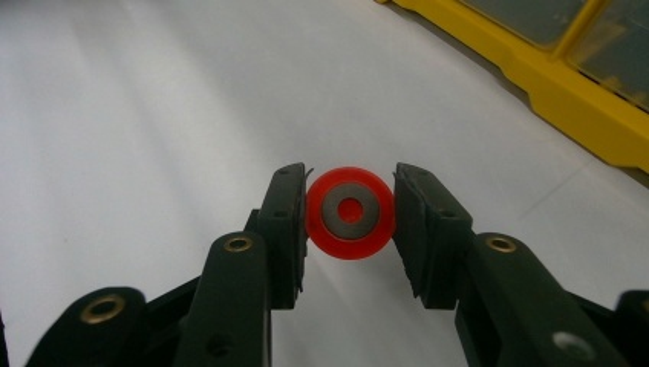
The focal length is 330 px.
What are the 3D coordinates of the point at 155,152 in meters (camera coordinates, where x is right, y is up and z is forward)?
(-0.090, 0.017, 0.178)

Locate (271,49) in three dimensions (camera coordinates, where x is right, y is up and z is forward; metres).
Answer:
(-0.036, 0.091, 0.226)

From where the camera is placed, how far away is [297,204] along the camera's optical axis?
0.080 metres

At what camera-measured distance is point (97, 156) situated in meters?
0.176

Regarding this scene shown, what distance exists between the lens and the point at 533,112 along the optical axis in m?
0.196

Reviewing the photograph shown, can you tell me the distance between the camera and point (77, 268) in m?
0.144

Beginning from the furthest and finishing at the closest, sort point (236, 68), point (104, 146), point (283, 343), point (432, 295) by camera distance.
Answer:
point (236, 68) → point (104, 146) → point (283, 343) → point (432, 295)

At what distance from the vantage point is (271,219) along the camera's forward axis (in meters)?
0.071

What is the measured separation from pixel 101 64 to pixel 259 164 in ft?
0.452

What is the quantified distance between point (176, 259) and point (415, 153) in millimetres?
129

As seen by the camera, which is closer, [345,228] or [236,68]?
[345,228]

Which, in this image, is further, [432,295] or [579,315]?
[432,295]

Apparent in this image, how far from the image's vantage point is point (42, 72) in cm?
21.2

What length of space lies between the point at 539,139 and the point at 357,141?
102 mm

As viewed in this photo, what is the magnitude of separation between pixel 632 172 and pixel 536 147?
0.157ft

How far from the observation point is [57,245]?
149mm

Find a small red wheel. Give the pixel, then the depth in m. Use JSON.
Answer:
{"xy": [349, 211], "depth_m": 0.088}

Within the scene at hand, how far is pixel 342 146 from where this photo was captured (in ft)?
0.597
